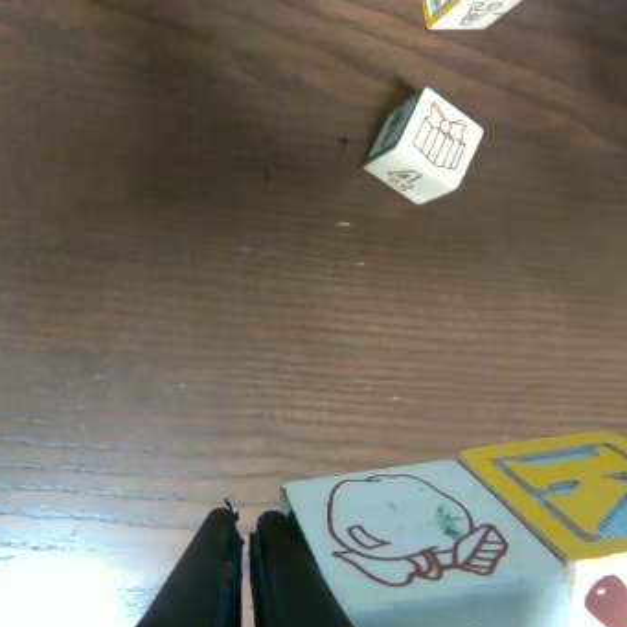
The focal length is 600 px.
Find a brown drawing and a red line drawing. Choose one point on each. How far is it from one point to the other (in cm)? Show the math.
Brown drawing: pixel (407, 534), depth ≈ 8.6 cm
Red line drawing: pixel (611, 604), depth ≈ 8.1 cm
Gap across the image ≈ 2.8 cm
Depth gap = 8.6 − 8.1 = 0.5 cm
Total distance = √(gap across the image² + depth gap²) = √(2.8² + 0.5²) = 2.8 cm
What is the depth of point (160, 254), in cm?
22.4
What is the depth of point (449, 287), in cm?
26.1
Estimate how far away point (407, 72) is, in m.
0.257
